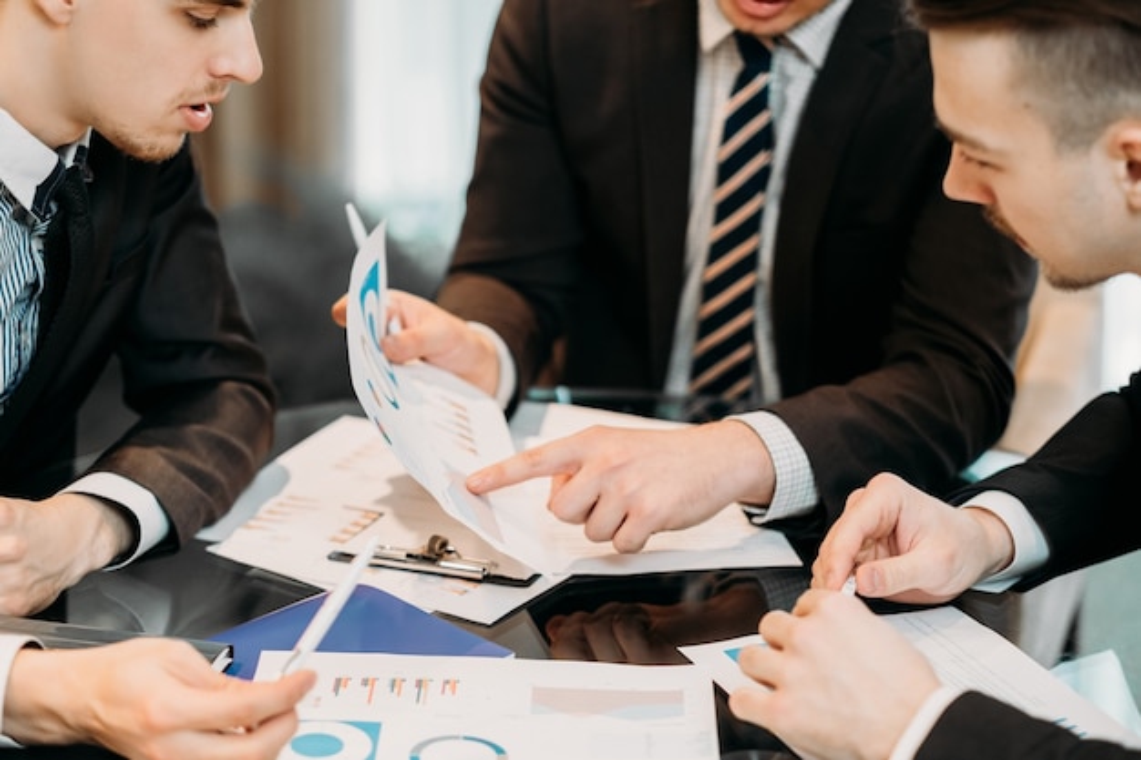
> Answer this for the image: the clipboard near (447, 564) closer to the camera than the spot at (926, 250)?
yes
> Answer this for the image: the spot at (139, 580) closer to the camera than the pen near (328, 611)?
no
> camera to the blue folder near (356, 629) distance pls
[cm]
approximately 155.2 cm
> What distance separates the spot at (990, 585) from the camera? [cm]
approximately 166.1 cm
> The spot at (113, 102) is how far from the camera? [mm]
approximately 1725 mm
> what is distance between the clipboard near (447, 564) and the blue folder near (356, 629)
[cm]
approximately 12.3 cm
